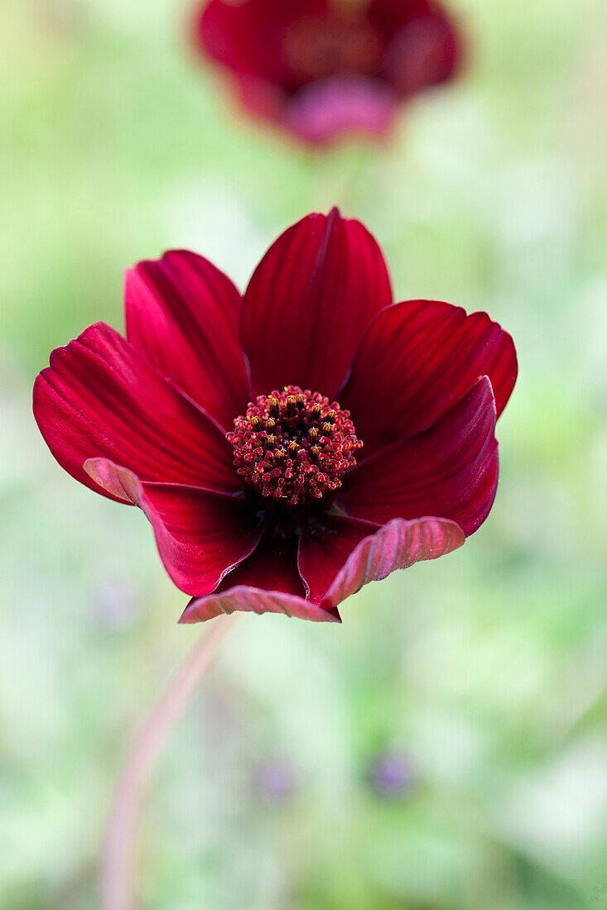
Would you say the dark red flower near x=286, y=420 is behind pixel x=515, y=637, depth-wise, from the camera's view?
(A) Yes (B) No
(B)

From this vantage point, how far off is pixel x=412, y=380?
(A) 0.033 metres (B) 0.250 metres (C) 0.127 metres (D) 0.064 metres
(C)

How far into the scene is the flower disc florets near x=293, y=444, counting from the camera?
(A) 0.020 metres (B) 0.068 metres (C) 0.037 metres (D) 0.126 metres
(D)

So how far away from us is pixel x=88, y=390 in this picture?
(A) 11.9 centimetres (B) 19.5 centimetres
(A)

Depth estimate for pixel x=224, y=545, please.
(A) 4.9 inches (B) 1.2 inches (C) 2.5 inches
(A)

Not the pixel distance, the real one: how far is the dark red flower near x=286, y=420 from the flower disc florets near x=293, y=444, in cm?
0.5 centimetres

